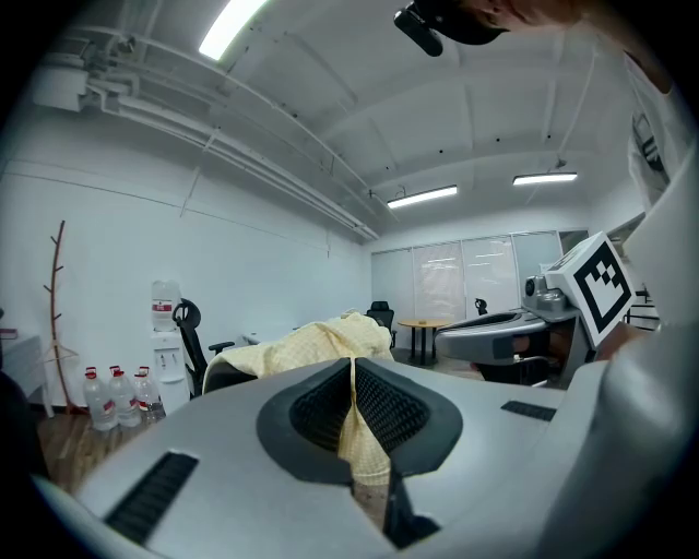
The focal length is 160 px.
Between the point at (x=201, y=244) and the point at (x=232, y=229), the one closer to the camera is the point at (x=201, y=244).
From where the picture was taken, the point at (x=494, y=194) is about 2.60 m away.
The range from the camera to the point at (x=463, y=193) is 2.98 m.
In camera coordinates, the point at (x=380, y=166) has a depth of 2.81 m.
The real-world distance between the point at (x=201, y=244) and the point at (x=416, y=332) is approximately 3.79 m.
Measured point to point, the point at (x=463, y=193) and the point at (x=211, y=258) are 4.60 m apart.
